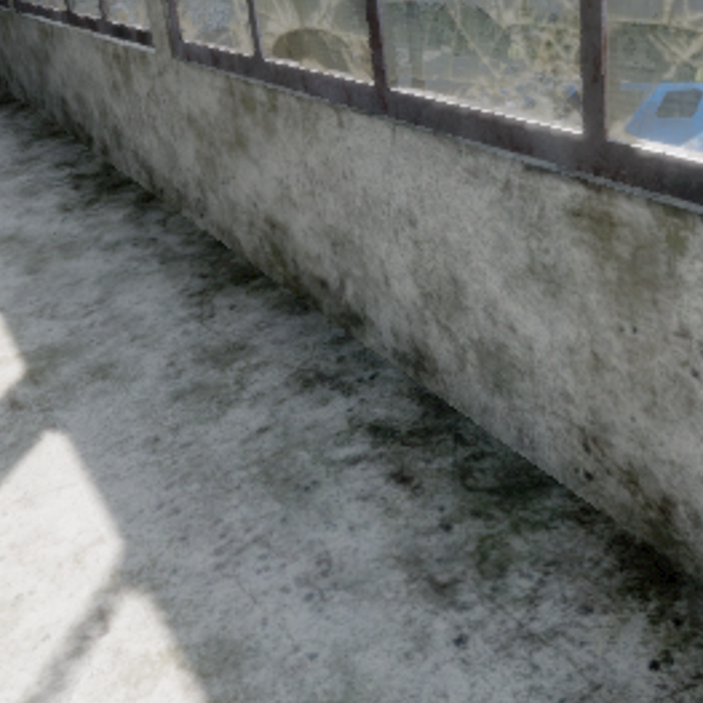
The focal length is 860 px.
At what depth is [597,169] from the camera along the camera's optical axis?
1.78 m

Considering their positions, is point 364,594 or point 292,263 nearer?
point 364,594

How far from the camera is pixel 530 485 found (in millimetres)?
2270

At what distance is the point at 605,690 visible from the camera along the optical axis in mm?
1800

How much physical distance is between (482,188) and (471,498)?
0.74 meters

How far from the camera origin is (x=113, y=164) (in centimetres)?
480

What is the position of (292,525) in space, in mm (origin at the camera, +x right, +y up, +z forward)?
(-161, -402, 2191)

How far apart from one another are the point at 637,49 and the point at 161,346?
23.7m

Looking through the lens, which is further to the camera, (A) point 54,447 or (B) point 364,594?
(A) point 54,447

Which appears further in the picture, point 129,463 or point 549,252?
point 129,463

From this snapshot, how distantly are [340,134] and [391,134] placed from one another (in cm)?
26

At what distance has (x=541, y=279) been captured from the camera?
2019 millimetres

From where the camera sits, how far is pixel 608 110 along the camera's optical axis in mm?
1712

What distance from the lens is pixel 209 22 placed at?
33.0 ft

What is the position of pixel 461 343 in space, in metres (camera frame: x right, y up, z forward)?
(0.27, 0.04, 2.39)

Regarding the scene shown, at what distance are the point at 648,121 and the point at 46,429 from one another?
7.87 metres

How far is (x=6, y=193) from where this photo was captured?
459 cm

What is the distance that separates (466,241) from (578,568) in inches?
29.6

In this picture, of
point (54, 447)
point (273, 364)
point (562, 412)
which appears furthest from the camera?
point (273, 364)

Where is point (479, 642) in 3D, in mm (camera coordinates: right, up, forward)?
(225, -548, 1894)

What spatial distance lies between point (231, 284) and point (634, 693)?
2.00 m

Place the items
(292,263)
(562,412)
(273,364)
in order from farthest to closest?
1. (292,263)
2. (273,364)
3. (562,412)

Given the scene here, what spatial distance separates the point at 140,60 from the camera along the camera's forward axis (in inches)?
148
